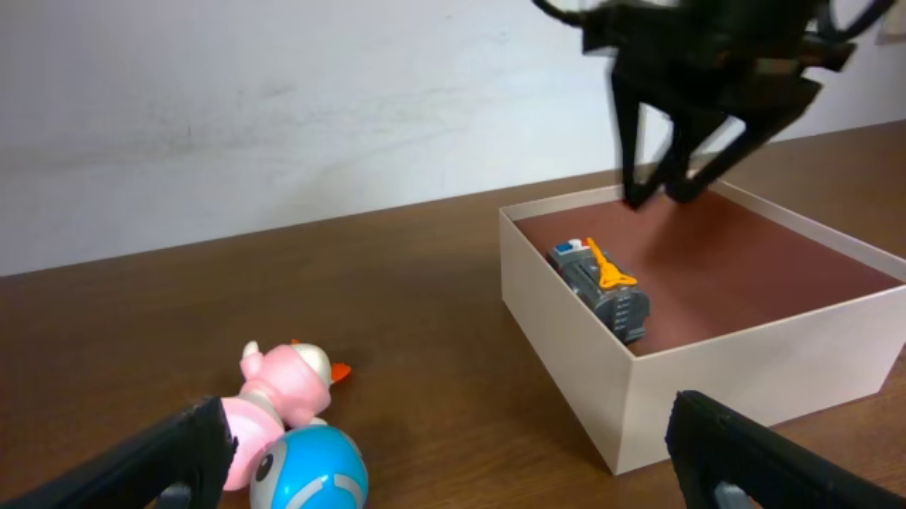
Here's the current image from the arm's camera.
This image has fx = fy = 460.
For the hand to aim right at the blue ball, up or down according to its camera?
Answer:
down
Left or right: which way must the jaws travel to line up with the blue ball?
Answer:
left
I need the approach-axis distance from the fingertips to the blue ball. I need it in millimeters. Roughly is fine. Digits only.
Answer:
81
